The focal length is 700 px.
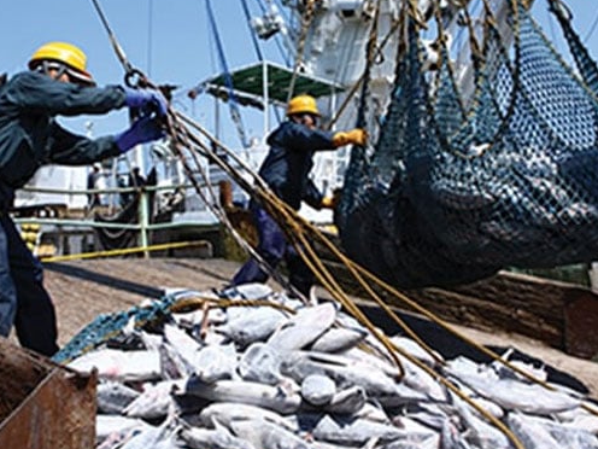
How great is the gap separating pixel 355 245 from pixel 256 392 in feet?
7.38

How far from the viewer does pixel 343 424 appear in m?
2.27

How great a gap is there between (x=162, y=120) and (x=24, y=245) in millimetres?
932

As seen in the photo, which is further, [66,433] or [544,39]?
[544,39]

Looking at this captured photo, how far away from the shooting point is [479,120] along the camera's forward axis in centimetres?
374

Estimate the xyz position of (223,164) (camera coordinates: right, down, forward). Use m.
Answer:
(-0.38, -0.30, 3.58)

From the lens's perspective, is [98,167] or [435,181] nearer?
[435,181]

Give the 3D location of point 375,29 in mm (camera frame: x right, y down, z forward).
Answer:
(493, -1256, 4562)

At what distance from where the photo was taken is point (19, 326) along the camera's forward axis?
333cm

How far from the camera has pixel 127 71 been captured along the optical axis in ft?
11.8

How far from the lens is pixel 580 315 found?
4474 millimetres

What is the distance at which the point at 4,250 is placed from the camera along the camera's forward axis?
3.15 m

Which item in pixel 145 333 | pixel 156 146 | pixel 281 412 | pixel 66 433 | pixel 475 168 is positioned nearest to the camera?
pixel 66 433

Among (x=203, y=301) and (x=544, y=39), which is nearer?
(x=203, y=301)

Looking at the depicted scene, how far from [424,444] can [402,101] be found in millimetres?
2394

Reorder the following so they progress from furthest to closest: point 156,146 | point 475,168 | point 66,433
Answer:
1. point 156,146
2. point 475,168
3. point 66,433

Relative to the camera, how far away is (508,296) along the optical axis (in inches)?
191

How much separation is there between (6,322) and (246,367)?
1237 mm

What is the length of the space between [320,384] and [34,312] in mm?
1719

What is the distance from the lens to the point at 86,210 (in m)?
15.6

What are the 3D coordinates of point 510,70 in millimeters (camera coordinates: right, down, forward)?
(1101, -800, 3695)

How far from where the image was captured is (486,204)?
3.52 m

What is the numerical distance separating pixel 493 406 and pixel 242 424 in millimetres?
1034
